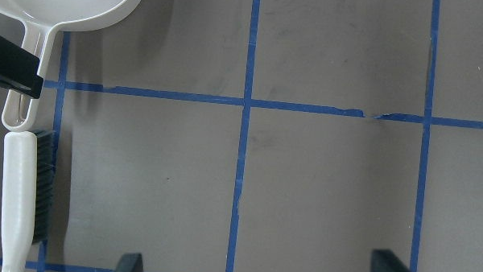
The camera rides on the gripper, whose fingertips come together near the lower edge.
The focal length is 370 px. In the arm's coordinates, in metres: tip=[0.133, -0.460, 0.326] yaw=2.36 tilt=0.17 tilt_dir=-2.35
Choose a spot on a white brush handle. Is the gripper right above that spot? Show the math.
White brush handle: at (20, 145)
Where the gripper would land: (238, 189)
Gap right in the picture ≈ -0.255 m
Gap up in the picture ≈ 0.061 m
Picture right, in the arm's axes = (cos(yaw), sin(yaw)) = (cos(2.36), sin(2.36)) = (-0.710, 0.704)
Picture up, in the arm's axes = (-sin(yaw), cos(yaw)) = (-0.704, -0.710)
Move = gap right * picture right + gap up * picture up = -0.255 * (-0.710, 0.704) + 0.061 * (-0.704, -0.710) = (0.138, -0.223) m
New position = tip + move = (0.133, -0.460) + (0.138, -0.223) = (0.271, -0.683) m
Distance to move = sqrt(0.138^2 + (-0.223)^2) = 0.262 m
Lined up (within 0.02 m)? 0.262 >= 0.02, so no
